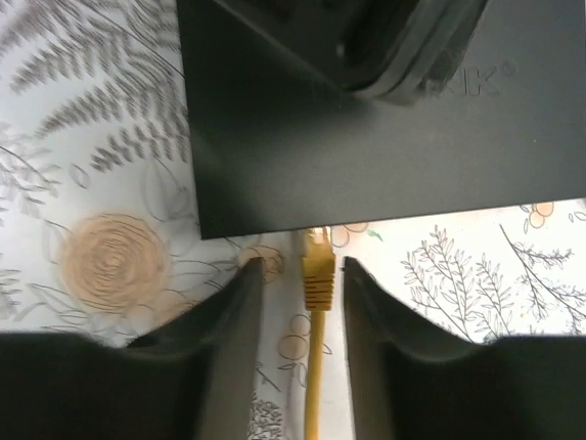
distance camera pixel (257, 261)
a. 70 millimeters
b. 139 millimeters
b. 139 millimeters
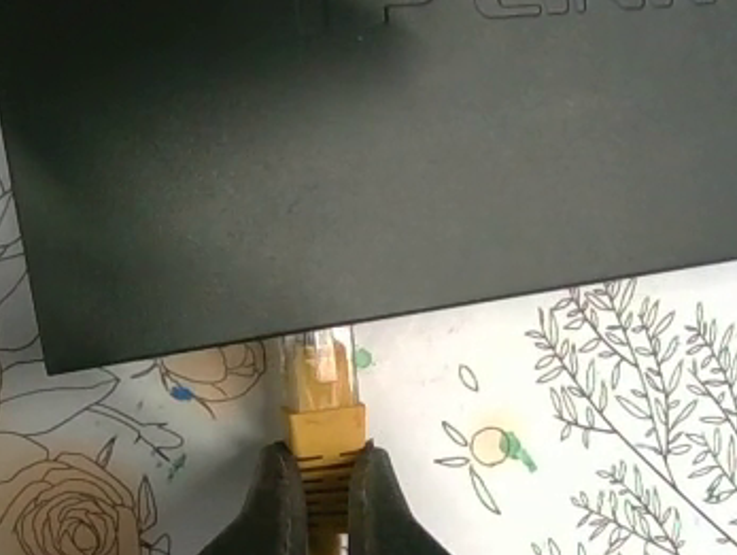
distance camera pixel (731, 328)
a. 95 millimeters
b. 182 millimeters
b. 182 millimeters
